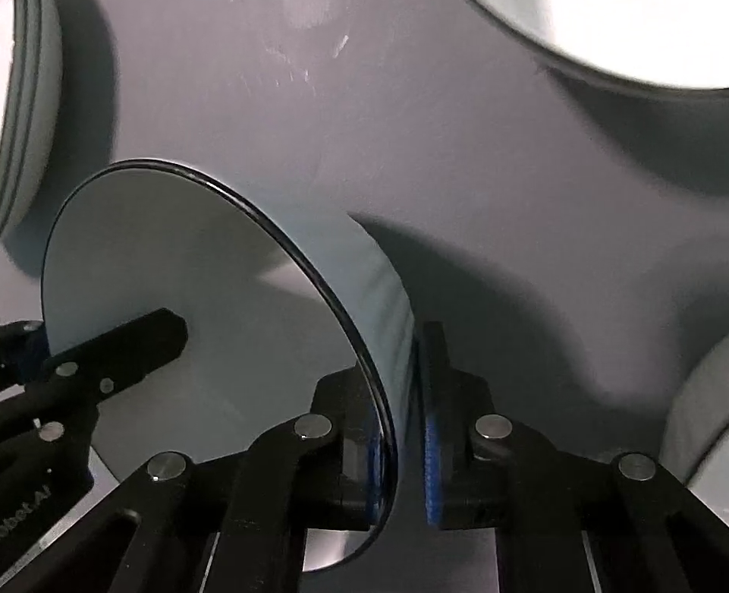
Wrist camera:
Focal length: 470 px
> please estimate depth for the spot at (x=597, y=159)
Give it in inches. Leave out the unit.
5.1
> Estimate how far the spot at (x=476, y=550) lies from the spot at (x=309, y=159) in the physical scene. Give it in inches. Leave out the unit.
6.9
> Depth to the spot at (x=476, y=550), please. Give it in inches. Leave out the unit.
7.0
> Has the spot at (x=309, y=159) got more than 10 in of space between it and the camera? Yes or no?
no
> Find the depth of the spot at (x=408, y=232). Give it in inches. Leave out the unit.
6.2
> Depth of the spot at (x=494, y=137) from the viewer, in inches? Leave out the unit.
5.5
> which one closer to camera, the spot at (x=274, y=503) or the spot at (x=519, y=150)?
spot at (x=274, y=503)
